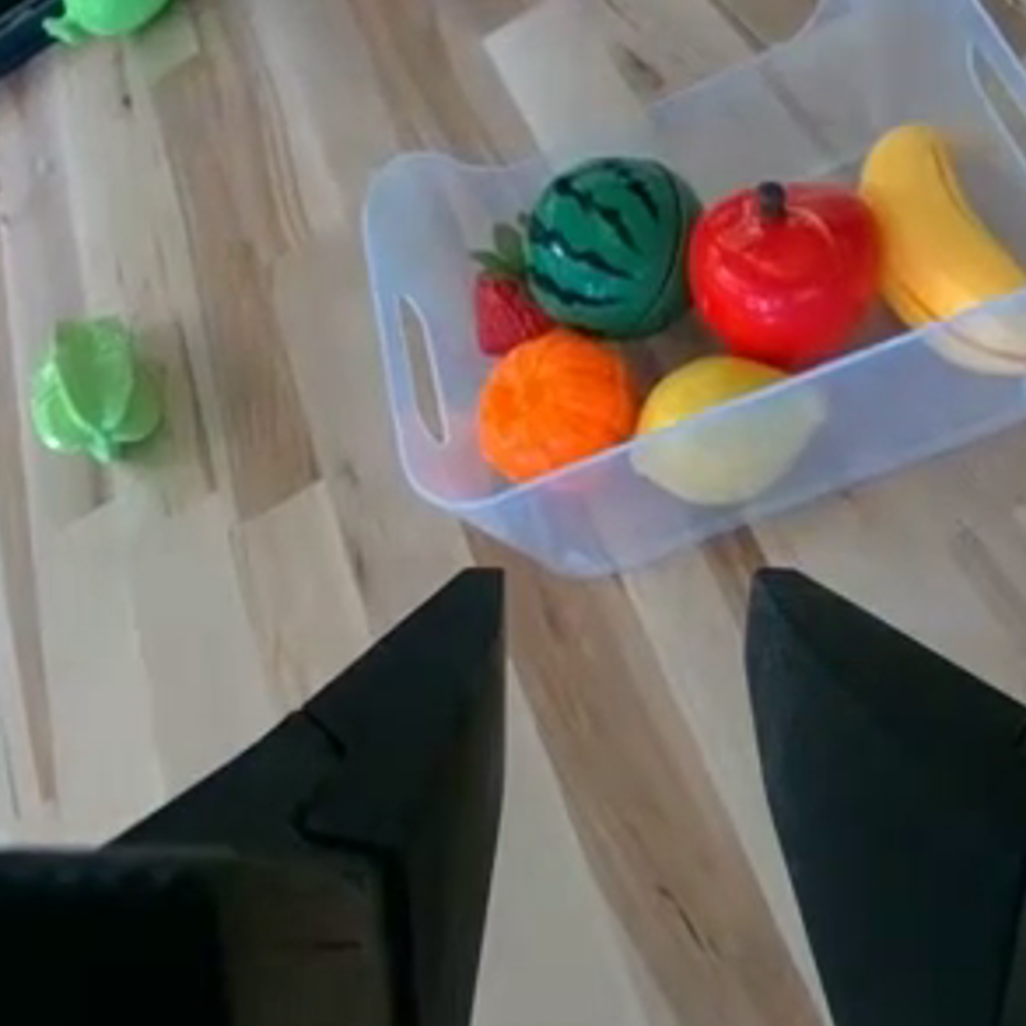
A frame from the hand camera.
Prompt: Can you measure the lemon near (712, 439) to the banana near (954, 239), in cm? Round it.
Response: 10

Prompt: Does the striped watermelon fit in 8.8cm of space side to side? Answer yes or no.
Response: Yes

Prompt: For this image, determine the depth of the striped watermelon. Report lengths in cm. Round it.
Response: 34

